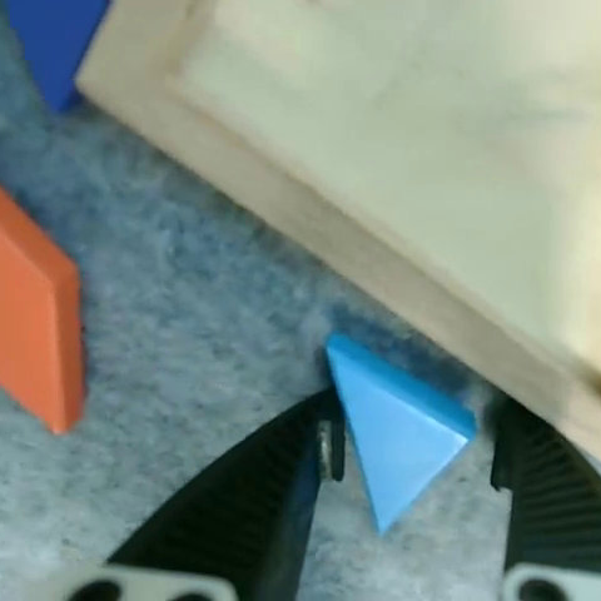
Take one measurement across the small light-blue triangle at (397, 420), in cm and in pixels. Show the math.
Actual size: about 2.2 cm
Edges: (351, 434), (459, 402)
Apparent size = sqrt((459 - 351)^2 + (434 - 402)^2) = 113 px
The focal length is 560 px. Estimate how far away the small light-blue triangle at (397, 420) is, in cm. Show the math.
Distance = focal length * actual size / apparent size = 560 * 2.2 / 113 = 10.9 cm
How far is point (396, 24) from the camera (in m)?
0.081
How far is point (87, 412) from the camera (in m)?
0.118
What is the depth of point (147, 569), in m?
0.075
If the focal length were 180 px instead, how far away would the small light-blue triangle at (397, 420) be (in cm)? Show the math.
Distance = focal length * actual size / apparent size = 180 * 2.2 / 113 = 3.5 cm
